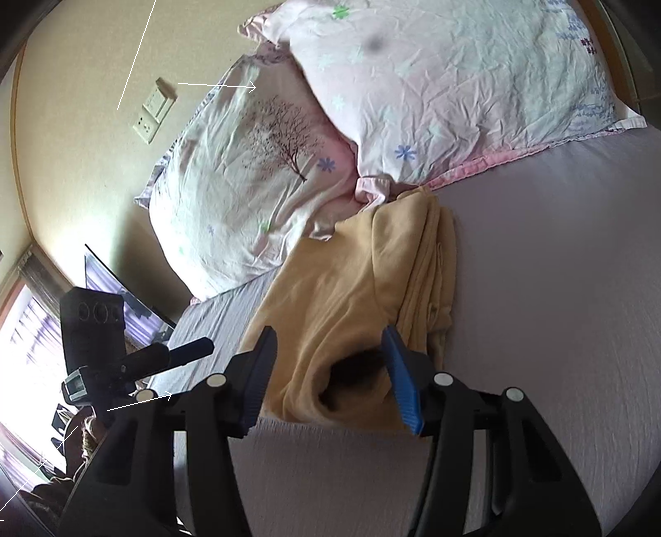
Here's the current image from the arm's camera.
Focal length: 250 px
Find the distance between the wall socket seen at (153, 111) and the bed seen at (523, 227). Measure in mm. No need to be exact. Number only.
752
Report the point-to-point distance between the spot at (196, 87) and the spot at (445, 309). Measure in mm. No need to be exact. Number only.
608
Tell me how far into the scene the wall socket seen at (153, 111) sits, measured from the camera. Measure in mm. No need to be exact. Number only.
425
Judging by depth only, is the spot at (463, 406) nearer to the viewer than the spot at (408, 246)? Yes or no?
yes
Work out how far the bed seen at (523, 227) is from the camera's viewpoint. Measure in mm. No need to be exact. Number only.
180
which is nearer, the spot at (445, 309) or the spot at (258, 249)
spot at (445, 309)
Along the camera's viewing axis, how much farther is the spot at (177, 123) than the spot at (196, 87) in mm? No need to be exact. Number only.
68
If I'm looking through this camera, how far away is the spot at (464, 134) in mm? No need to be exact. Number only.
233
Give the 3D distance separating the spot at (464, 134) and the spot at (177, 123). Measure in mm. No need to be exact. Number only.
600
